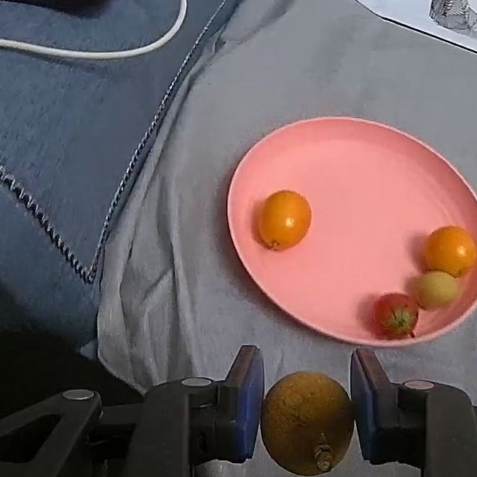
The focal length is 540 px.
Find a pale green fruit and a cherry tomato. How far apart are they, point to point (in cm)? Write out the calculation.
Pale green fruit: at (435, 285), depth ≈ 36.9 cm
Cherry tomato: at (395, 312), depth ≈ 34.5 cm
Difference across the image ≈ 3.5 cm
Depth difference = 36.9 - 34.5 = 2.4 cm
Straight-line distance = sqrt(difference across the image^2 + depth difference^2) = sqrt(3.5^2 + 2.4^2) = 4.2 cm
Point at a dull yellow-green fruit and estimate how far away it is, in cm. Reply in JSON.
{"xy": [306, 420], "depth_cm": 12.8}
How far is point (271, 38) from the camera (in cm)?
50.7
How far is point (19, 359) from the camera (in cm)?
25.4
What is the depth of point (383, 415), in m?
0.101
